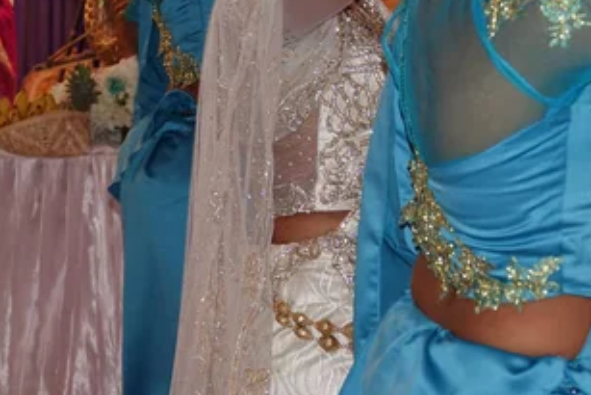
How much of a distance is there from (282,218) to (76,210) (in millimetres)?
2191

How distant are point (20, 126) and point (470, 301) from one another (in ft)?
10.2

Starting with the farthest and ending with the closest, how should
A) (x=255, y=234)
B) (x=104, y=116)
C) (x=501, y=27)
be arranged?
(x=104, y=116) > (x=255, y=234) > (x=501, y=27)

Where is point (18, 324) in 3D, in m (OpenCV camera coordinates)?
(-0.79, 0.36, 4.99)

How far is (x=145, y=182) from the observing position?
3666 millimetres

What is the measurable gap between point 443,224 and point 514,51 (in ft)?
0.86

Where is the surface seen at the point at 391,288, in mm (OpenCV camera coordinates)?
(128, 121, 2341)

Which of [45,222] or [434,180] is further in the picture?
[45,222]

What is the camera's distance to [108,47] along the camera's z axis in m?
5.06

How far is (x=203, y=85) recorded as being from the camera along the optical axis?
9.31 ft

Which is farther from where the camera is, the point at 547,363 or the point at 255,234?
the point at 255,234

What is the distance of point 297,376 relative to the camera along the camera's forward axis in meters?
2.79

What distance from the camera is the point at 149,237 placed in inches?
143

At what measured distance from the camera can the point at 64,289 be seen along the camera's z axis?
198 inches

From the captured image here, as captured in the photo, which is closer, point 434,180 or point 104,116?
point 434,180

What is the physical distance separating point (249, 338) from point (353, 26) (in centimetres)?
59

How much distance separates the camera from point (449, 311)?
2117mm

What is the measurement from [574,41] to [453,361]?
0.42 metres

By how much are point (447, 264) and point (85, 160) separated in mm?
3037

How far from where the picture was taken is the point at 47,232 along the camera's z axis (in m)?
5.02

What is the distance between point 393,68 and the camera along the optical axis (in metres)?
2.20

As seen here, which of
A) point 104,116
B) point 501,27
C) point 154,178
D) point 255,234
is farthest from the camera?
point 104,116

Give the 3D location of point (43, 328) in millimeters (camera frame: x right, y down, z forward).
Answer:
(-722, 374, 5020)
